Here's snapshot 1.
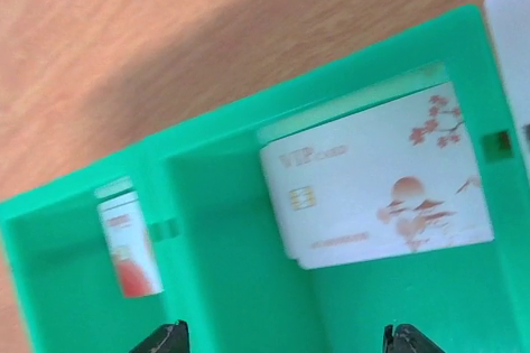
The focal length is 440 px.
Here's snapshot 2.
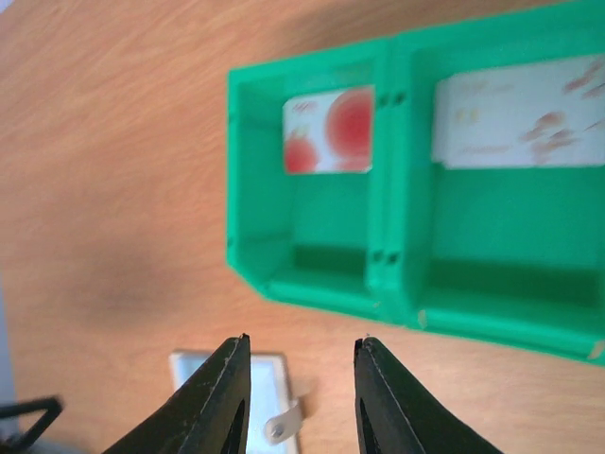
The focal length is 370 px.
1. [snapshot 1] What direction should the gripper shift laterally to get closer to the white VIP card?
right
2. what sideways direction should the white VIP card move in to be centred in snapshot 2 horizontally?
left
